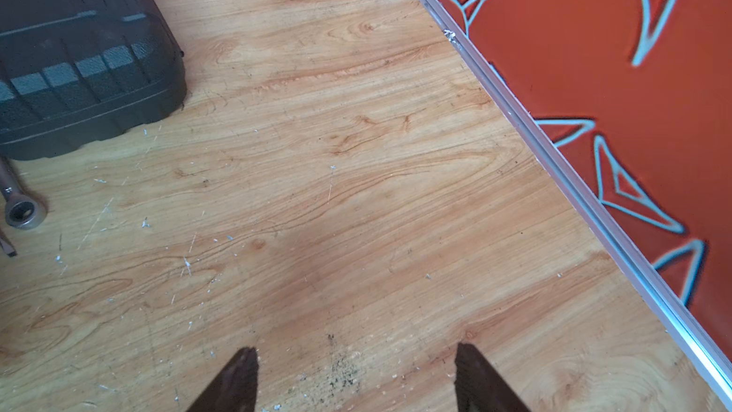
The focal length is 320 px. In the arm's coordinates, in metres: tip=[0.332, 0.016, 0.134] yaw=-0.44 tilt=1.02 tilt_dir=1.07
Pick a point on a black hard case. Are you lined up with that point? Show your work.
Black hard case: pixel (40, 31)
Where the gripper would land, going straight down: (340, 378)
Error right in the image: about -0.205 m
Error up in the image: about 0.174 m
Image right, in the arm's axes = (cos(yaw), sin(yaw)) = (cos(-0.44), sin(-0.44)) = (0.905, -0.426)
Image up, in the arm's axes = (-sin(yaw), cos(yaw)) = (0.426, 0.905)
Move = error right * image right + error up * image up = -0.205 * (0.905, -0.426) + 0.174 * (0.426, 0.905) = (-0.111, 0.245) m
Goal = tip + move = (0.332, 0.016) + (-0.111, 0.245) = (0.221, 0.261) m
Distance to move = sqrt((-0.111)^2 + 0.245^2) = 0.269 m
Lined up (within 0.02 m)? 0.269 >= 0.02, so no
